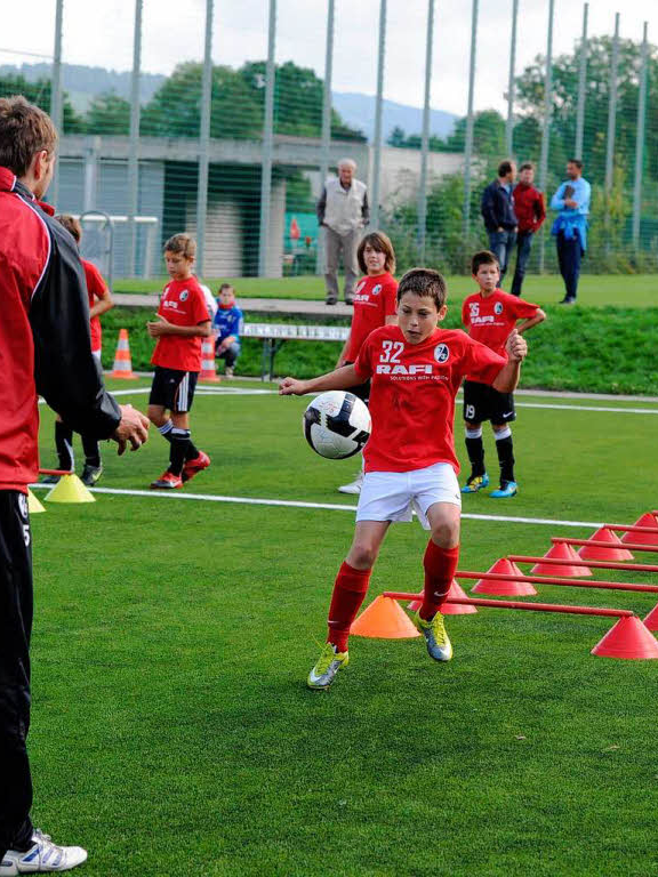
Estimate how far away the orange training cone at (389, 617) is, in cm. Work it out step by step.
Endpoints: (351, 629), (419, 634)
True size ≈ 33.6 cm
Size in the image = √((419 - 351)² + (634 - 629)²) = 68 px
Focal length ≈ 1470 px
Distance from the camera = focal length × true size / size in the image = 1470 × 33.6 / 68 = 726.4 cm
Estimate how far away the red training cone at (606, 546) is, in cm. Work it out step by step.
Endpoints: (579, 554), (634, 556)
True size ≈ 34.1 cm
Size in the image = √((634 - 579)² + (556 - 554)²) = 55 px
Distance from the camera = focal length × true size / size in the image = 1470 × 34.1 / 55 = 911.4 cm
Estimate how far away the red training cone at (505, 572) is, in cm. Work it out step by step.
Endpoints: (472, 590), (537, 590)
True size ≈ 36.1 cm
Size in the image = 537 - 472 = 65 px
Distance from the camera = focal length × true size / size in the image = 1470 × 36.1 / 65 = 816.4 cm
